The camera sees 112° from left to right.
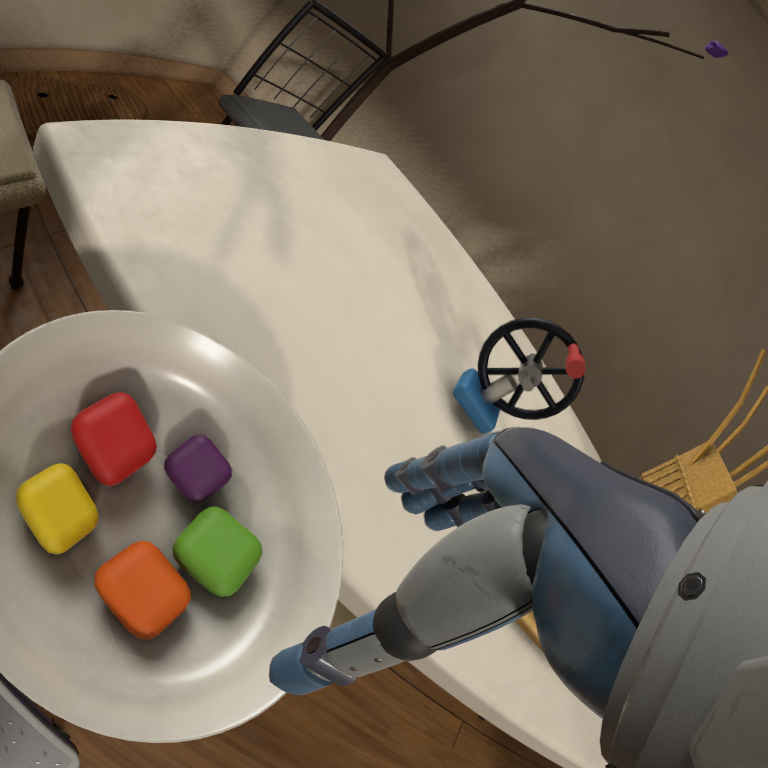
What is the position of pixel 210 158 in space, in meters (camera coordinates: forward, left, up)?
(0.462, 0.248, 0.323)

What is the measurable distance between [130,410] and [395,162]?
2.222 metres

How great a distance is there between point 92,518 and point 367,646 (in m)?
0.191

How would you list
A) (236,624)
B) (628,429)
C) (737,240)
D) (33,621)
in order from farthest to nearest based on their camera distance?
(628,429), (737,240), (236,624), (33,621)

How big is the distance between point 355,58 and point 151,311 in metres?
2.393

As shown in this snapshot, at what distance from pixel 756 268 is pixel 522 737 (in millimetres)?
2388

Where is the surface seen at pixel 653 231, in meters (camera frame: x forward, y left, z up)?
(1.612, -1.407, 0.796)

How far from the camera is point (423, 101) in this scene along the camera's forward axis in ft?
5.867

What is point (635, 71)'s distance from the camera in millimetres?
1264

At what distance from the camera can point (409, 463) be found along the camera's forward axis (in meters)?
0.167

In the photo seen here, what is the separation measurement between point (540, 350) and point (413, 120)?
1947 millimetres

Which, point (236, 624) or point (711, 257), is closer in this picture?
point (236, 624)

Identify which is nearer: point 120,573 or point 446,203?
point 120,573

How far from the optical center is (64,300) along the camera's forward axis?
0.895 metres

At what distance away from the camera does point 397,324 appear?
0.607m

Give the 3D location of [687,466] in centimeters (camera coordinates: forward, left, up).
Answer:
(94.2, -93.4, -25.4)

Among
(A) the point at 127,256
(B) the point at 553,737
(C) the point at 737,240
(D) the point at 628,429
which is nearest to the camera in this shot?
(A) the point at 127,256

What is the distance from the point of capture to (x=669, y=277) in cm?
166.8

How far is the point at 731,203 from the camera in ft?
4.384

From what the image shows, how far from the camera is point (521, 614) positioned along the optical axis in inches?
2.73

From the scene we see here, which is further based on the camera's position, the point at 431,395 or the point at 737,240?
the point at 737,240

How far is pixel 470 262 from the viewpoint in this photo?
1.126 m

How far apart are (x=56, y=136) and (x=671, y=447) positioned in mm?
2890
